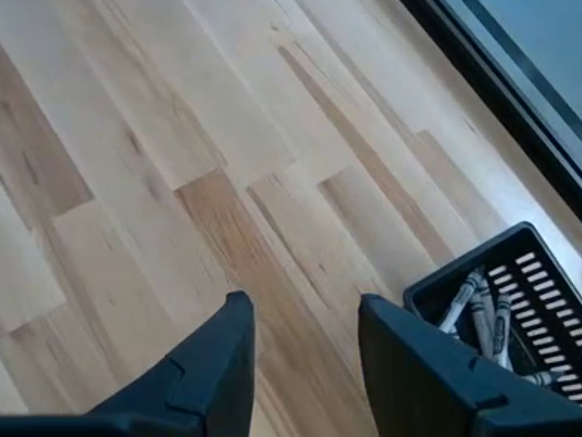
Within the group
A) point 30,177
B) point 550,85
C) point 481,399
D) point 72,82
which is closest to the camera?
point 481,399

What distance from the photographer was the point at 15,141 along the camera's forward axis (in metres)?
0.295

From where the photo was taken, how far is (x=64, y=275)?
274 millimetres

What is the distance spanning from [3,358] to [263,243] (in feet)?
0.540

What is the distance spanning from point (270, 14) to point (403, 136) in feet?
0.479

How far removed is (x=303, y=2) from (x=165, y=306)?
0.280 m

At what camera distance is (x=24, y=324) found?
259mm

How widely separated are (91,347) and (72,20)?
23.2 centimetres

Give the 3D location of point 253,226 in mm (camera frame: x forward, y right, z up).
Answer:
(321, -26, -6)

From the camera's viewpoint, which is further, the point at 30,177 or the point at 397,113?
the point at 397,113

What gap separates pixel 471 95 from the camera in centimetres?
42.3

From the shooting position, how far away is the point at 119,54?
341mm

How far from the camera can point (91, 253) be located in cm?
28.4

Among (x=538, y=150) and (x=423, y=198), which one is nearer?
(x=423, y=198)

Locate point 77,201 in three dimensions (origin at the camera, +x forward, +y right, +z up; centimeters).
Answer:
(29.3, -13.3, 1.1)

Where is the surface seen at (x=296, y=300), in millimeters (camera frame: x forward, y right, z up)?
(309, 3, -53)

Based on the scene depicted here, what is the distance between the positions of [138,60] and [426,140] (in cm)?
22.9

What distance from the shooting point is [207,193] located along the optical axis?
320 mm

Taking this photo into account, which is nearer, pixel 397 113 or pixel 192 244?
pixel 192 244

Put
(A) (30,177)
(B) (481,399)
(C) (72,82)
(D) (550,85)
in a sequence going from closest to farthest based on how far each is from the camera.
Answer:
(B) (481,399), (A) (30,177), (C) (72,82), (D) (550,85)

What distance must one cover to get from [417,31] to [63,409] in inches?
15.81

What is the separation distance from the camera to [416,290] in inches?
10.76

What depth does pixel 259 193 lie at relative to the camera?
0.331 metres
